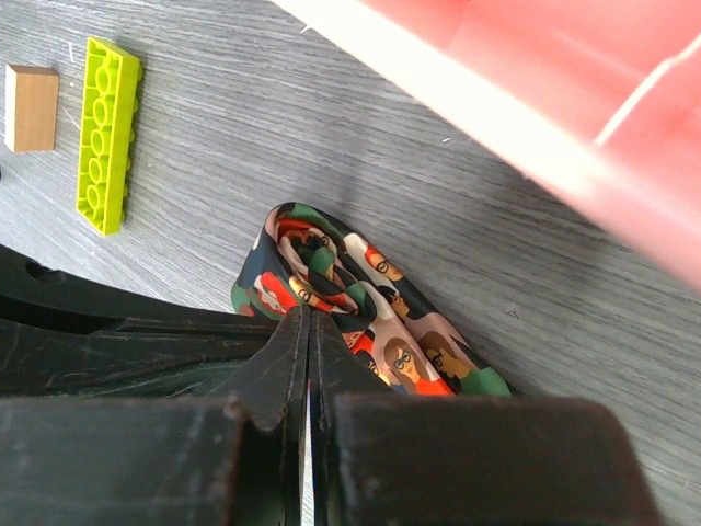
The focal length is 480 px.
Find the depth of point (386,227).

162 mm

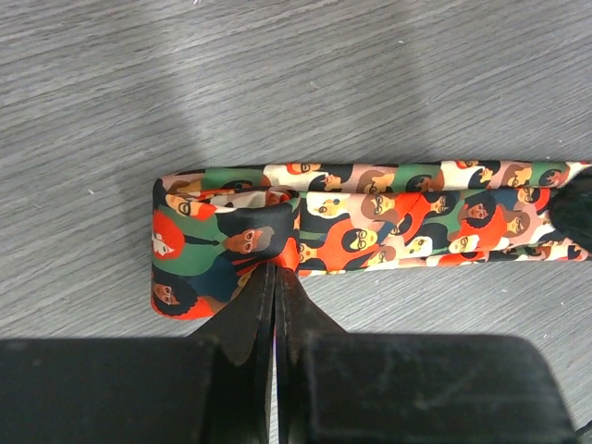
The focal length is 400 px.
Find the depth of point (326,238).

168 mm

